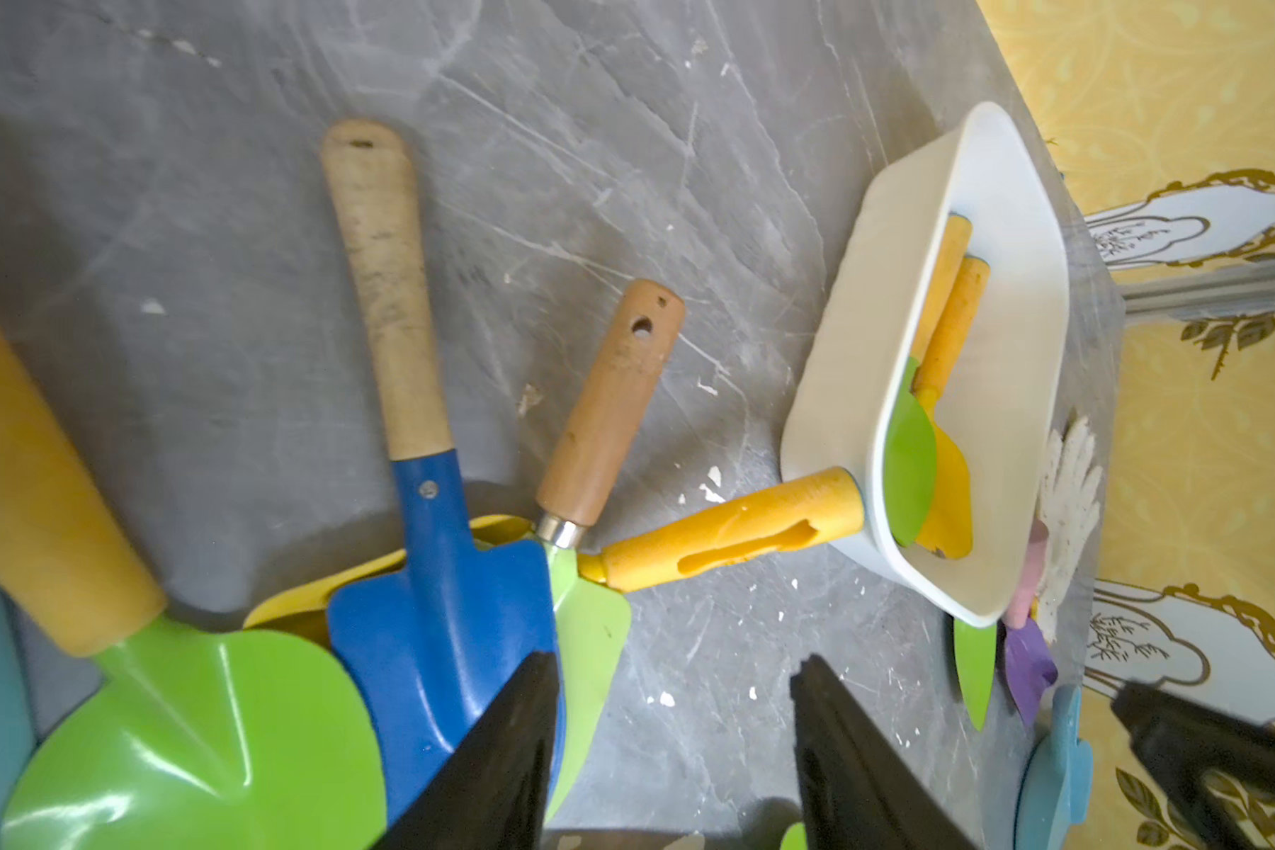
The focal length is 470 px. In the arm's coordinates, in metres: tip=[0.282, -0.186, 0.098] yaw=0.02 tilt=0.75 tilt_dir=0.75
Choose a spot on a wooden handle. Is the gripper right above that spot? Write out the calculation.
Wooden handle: at (367, 163)
Going straight down, the gripper lands at: (533, 574)
Offset right in the image ≈ -0.048 m
Offset up in the image ≈ 0.114 m
Image right, in the arm's axes = (cos(yaw), sin(yaw)) = (cos(0.02), sin(0.02)) = (1.000, 0.020)
Image up, in the arm's axes = (-sin(yaw), cos(yaw)) = (-0.020, 1.000)
Move = offset right · image right + offset up · image up = -0.048 · (1.000, 0.020) + 0.114 · (-0.020, 1.000) = (-0.050, 0.113) m
Target = tip + move = (0.282, -0.186) + (-0.050, 0.113) = (0.232, -0.073) m
Distance to move = √((-0.050)² + 0.113²) = 0.124 m
Lined up (within 0.02 m)? 0.124 ≥ 0.02, so no
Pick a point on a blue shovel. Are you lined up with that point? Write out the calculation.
Blue shovel: at (438, 627)
Going straight down, the gripper lands at: (533, 574)
Offset right in the image ≈ -0.029 m
Offset up in the image ≈ -0.011 m
Image right, in the arm's axes = (cos(yaw), sin(yaw)) = (cos(0.02), sin(0.02)) = (1.000, 0.020)
Image up, in the arm's axes = (-sin(yaw), cos(yaw)) = (-0.020, 1.000)
Move = offset right · image right + offset up · image up = -0.029 · (1.000, 0.020) + (-0.011) · (-0.020, 1.000) = (-0.029, -0.012) m
Target = tip + move = (0.282, -0.186) + (-0.029, -0.012) = (0.253, -0.198) m
Distance to move = √((-0.029)² + (-0.012)²) = 0.031 m
Lined up (within 0.02 m)? 0.031 ≥ 0.02, so no
